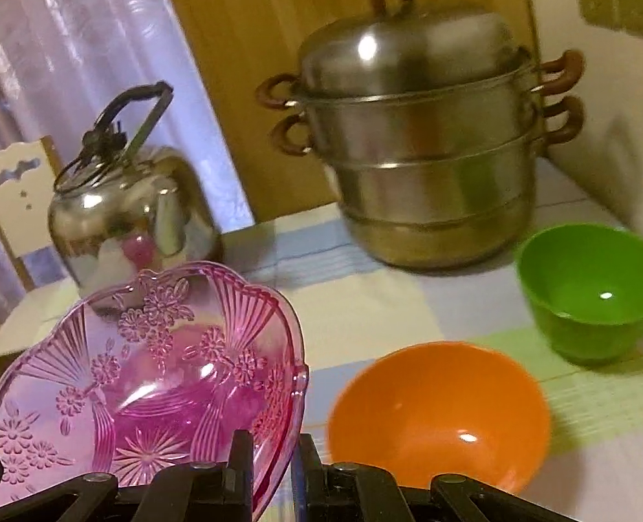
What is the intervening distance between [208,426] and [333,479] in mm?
109

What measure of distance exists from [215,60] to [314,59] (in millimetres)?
217

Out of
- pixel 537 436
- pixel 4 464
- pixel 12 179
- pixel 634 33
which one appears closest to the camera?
pixel 4 464

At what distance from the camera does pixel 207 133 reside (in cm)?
150.5

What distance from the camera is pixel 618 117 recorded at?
1.640 feet

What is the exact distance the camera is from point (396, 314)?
50.5 centimetres

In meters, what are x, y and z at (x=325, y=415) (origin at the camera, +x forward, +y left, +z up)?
(0.415, -0.004, -0.136)

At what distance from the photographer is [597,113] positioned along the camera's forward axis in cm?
54.9

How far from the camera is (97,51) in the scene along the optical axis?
52.22 inches

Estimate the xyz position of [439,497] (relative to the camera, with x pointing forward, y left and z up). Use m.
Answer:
(0.080, -0.023, -0.043)

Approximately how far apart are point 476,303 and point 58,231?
510 mm

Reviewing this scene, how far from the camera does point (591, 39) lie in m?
0.498

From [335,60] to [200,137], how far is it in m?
1.147

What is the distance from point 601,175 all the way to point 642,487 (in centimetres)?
44.2

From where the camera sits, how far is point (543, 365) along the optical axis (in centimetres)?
39.8

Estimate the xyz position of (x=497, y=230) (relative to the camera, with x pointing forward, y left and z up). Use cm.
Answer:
(50.6, -19.2, 3.7)

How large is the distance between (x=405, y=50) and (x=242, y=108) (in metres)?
0.310

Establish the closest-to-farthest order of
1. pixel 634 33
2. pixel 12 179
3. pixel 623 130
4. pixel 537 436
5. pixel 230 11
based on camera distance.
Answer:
1. pixel 537 436
2. pixel 634 33
3. pixel 623 130
4. pixel 230 11
5. pixel 12 179

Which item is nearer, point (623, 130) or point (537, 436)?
point (537, 436)

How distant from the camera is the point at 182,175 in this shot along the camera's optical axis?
60.3cm

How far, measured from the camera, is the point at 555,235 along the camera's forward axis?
1.424 feet

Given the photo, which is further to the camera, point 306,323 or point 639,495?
point 306,323

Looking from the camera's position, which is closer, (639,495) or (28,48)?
(639,495)
